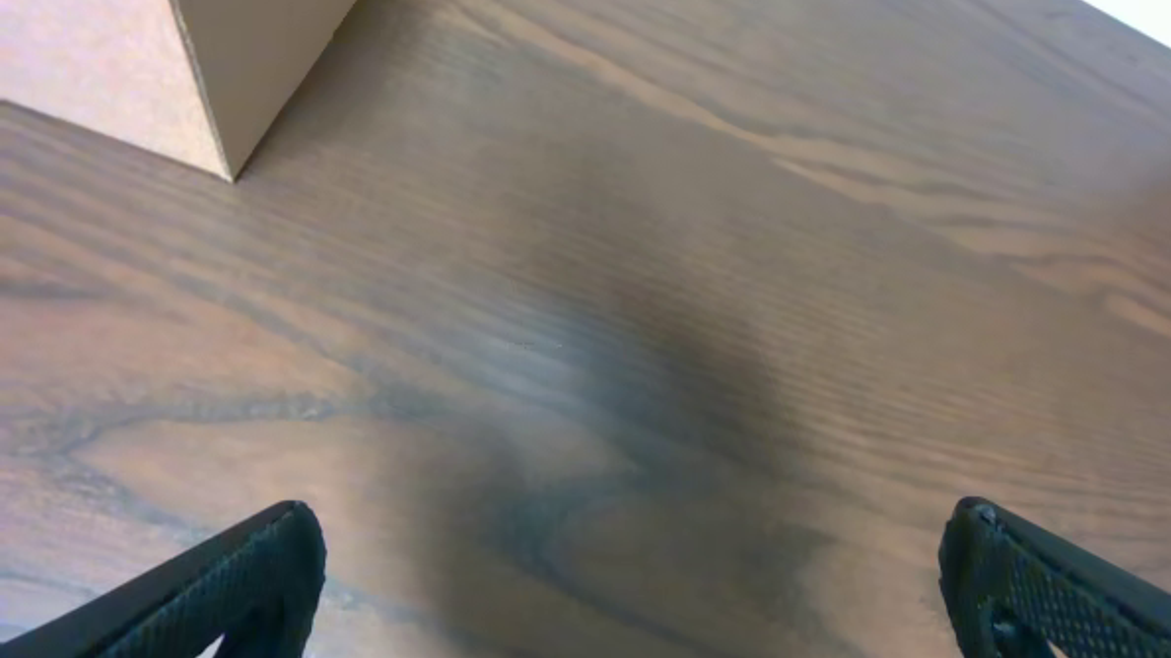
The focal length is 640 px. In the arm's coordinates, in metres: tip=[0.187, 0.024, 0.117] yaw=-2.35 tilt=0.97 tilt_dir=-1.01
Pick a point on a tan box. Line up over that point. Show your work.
Tan box: pixel (160, 52)
Going straight down, the gripper lands at: (493, 612)
Error right in the image ≈ -0.121 m
Error up in the image ≈ 0.138 m
Image right, in the arm's axes = (cos(yaw), sin(yaw)) = (cos(-2.35), sin(-2.35)) = (-0.703, -0.711)
Image up, in the arm's axes = (-sin(yaw), cos(yaw)) = (0.711, -0.703)
Move = error right × image right + error up × image up = -0.121 × (-0.703, -0.711) + 0.138 × (0.711, -0.703) = (0.183, -0.011) m
New position = tip + move = (0.187, 0.024) + (0.183, -0.011) = (0.370, 0.013) m
Distance to move = √(0.183² + (-0.011)²) = 0.183 m
Already lined up (within 0.02 m)? 0.183 ≥ 0.02, so no
